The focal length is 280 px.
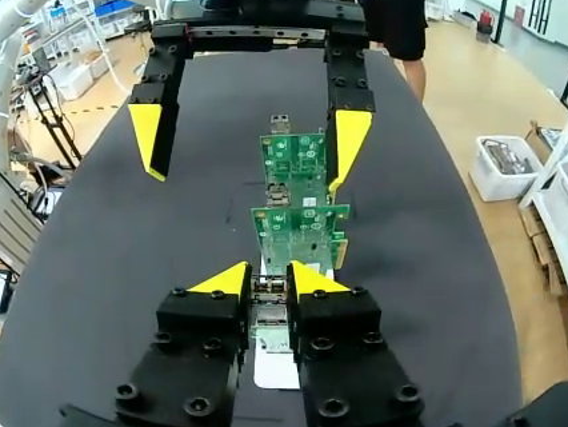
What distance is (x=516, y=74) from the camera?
2039 millimetres

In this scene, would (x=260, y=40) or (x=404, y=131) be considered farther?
(x=404, y=131)

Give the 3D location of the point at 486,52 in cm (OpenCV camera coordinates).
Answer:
(250.1, -181.1, 235.0)

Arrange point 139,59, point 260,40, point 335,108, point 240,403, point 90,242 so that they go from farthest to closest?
point 139,59 > point 90,242 > point 240,403 > point 260,40 > point 335,108

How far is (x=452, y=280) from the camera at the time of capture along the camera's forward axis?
10.94 inches

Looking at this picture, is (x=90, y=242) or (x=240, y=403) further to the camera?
(x=90, y=242)

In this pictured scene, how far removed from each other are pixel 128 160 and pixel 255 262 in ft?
1.00

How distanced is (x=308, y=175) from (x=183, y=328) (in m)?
0.20

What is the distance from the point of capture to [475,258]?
0.29 meters

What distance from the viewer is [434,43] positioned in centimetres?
244.7

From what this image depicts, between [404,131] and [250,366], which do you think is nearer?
[250,366]

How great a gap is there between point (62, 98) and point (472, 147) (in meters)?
3.69

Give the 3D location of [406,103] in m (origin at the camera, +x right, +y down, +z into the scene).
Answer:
(0.242, -0.207, 0.485)

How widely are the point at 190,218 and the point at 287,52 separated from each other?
21.01 inches

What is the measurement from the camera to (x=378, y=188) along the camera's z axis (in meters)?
0.37

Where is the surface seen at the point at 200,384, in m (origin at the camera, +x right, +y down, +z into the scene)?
(-0.020, 0.043, 0.058)

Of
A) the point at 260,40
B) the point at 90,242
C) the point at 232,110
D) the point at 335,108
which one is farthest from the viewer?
the point at 232,110

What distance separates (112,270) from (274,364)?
0.23m

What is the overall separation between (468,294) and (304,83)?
19.57 inches

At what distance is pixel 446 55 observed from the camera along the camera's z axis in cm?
225.5

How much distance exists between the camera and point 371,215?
0.35 m

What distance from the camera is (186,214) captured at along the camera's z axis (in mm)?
367

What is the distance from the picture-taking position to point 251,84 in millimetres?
560
